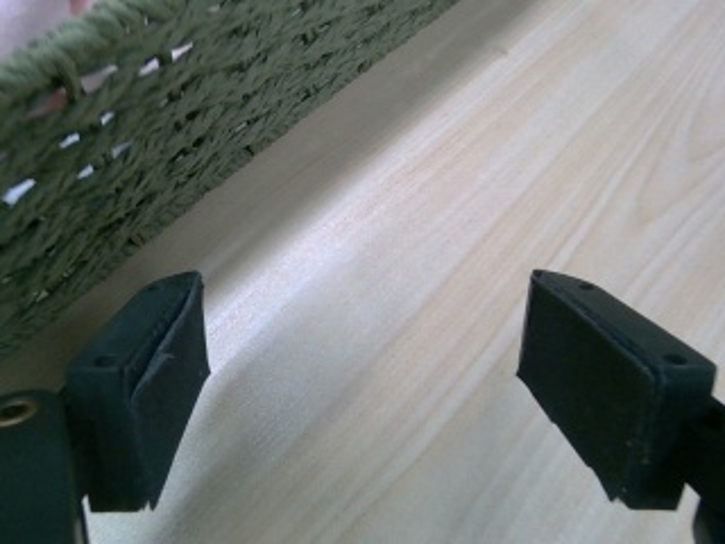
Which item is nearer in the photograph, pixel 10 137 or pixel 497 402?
pixel 10 137

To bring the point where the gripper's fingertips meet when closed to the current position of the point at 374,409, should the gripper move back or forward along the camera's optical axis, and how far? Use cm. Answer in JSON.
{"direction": "forward", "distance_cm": 2.4}

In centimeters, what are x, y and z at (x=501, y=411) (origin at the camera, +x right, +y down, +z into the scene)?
(4.0, 4.0, 14.6)

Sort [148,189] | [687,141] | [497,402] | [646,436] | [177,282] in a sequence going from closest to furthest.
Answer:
[646,436], [177,282], [148,189], [497,402], [687,141]

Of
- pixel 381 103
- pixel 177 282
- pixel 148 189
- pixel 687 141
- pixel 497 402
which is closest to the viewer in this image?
pixel 177 282

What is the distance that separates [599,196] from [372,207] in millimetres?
83

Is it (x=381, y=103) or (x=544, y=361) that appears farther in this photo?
(x=381, y=103)

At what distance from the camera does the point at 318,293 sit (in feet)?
0.480

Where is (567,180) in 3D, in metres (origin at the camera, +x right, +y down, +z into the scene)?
(0.072, -0.032, 0.180)

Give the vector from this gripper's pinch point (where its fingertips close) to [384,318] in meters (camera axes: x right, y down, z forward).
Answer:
(0.007, 0.006, 0.034)

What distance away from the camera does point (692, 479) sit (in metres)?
0.071

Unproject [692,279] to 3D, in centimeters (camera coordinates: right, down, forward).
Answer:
(11.1, 0.3, 17.6)

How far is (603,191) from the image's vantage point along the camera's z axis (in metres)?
0.182

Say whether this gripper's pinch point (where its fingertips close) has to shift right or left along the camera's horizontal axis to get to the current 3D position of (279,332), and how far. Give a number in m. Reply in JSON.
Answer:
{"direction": "left", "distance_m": 0.023}

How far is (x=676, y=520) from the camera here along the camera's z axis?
0.477 feet

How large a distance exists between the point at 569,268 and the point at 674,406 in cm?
10.3

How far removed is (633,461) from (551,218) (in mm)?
112

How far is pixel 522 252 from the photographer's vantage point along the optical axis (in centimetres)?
16.6

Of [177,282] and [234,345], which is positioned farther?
[234,345]

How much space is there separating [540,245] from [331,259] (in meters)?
0.070

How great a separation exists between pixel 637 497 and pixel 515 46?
0.575 ft

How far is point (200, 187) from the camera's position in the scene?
0.142 metres

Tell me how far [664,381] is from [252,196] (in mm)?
119

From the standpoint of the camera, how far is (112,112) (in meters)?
0.093

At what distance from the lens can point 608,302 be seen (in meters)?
0.089

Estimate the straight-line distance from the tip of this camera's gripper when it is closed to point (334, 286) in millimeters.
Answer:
35

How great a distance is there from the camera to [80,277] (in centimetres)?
12.4
